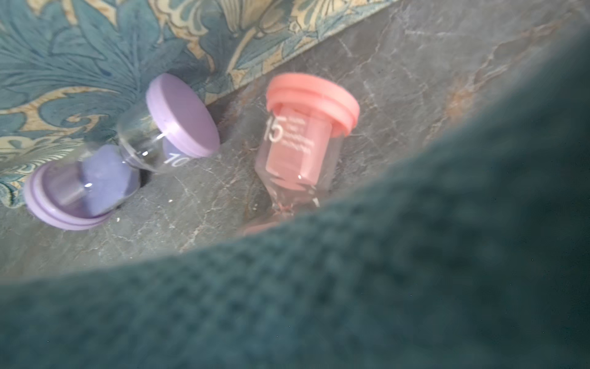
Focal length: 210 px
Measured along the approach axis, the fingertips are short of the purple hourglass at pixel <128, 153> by 3.9 cm.
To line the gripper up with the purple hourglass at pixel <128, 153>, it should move 8.5 cm left and 5.3 cm up.
